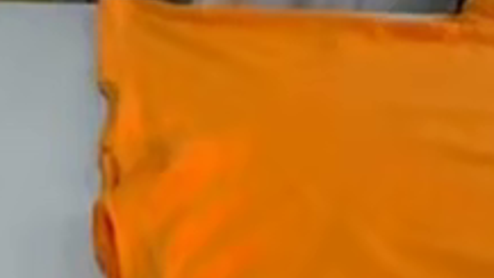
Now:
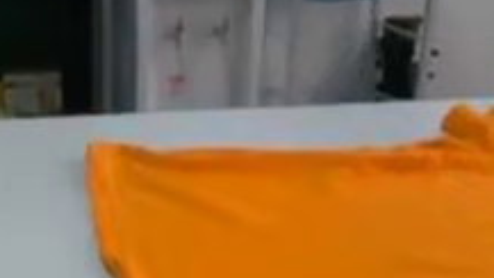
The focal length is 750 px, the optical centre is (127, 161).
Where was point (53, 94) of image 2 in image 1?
out of view
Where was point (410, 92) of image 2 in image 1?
hidden
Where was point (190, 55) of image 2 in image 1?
out of view
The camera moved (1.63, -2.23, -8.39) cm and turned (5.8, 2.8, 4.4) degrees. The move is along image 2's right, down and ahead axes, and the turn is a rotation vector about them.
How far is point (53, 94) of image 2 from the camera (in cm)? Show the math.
Same point in image 1: out of view, so can't triangulate
Depth ≈ 191.2 cm
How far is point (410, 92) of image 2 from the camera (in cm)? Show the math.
Same point in image 1: hidden, so can't triangulate
Depth ≈ 192.3 cm
